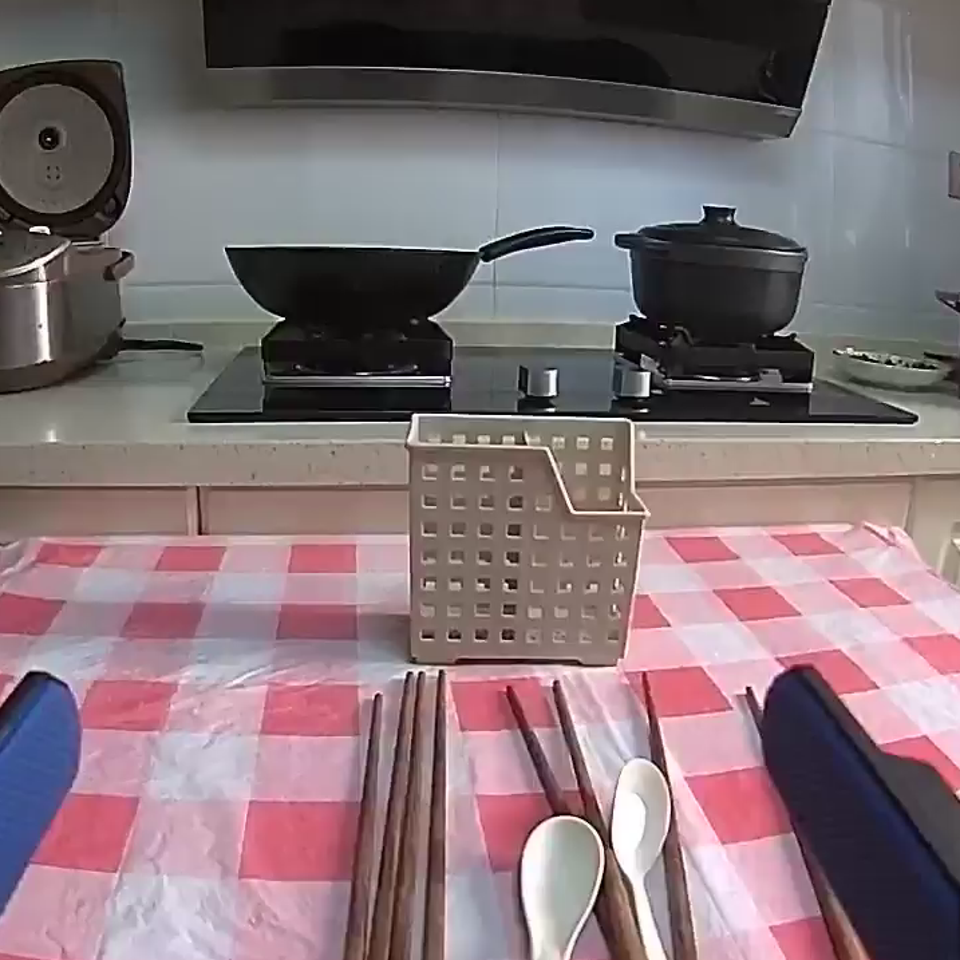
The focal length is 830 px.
Input: What is the Euclidean distance between the steel pot seen at (711,276) and the wooden chopstick seen at (370,783)? Tell me briefly.
Output: ~74.9 centimeters
Input: Would a 9 centimeters slot accommodate the white perforated utensil basket seen at (526,512) widthwise? (yes/no)
Output: No.
Input: nearer the camera? the steel pot seen at (711,276) or the white perforated utensil basket seen at (526,512)
Tell me briefly.
Output: The white perforated utensil basket.
Input: Seen from the camera, which is farther off, the wooden chopstick seen at (370,783) or the wok seen at (355,288)? Tell me briefly.
Output: The more distant is the wok.
